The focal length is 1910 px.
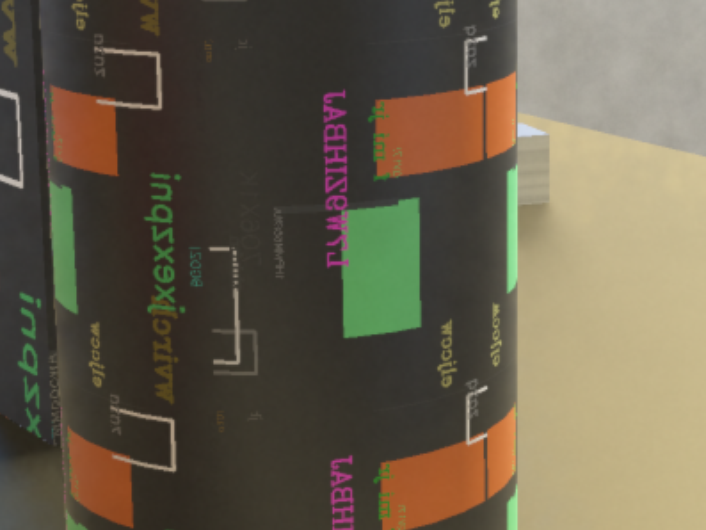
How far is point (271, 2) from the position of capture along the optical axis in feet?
0.858

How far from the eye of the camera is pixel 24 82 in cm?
37.0

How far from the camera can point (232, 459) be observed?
27.8cm

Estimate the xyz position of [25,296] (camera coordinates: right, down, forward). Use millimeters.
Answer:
(-65, 6, 384)

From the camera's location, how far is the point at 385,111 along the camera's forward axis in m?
0.269

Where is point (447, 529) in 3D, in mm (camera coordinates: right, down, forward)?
(14, 40, 290)

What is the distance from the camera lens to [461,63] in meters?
0.275

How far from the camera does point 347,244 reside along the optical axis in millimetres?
271

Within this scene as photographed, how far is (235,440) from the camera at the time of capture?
0.910 ft

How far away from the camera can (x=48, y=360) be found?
379 mm

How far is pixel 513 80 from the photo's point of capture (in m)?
0.291
